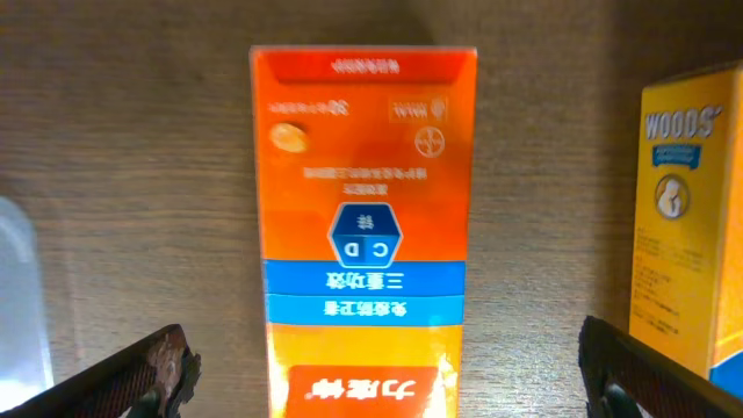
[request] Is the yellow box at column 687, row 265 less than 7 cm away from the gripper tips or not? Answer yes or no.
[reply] No
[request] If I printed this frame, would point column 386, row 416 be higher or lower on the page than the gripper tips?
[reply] Lower
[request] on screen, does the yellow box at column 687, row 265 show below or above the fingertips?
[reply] Above
